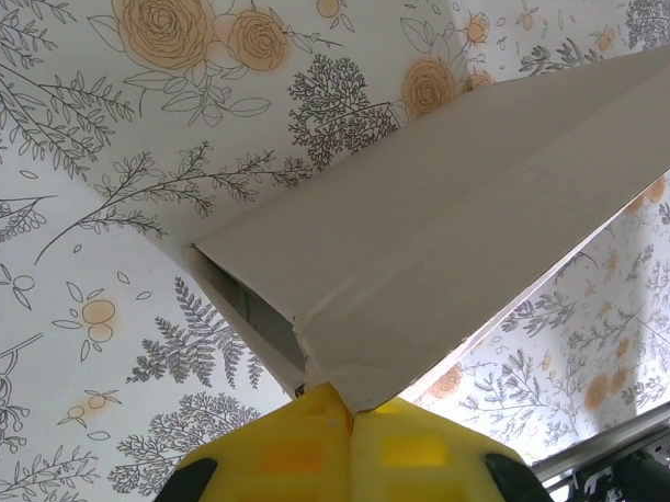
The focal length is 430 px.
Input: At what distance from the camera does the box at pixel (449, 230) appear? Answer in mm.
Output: About 114mm
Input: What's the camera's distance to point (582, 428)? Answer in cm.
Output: About 42.5cm
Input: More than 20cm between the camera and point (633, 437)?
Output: Yes
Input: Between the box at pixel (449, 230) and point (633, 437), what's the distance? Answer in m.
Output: About 0.525m
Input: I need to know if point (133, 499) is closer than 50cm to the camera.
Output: Yes
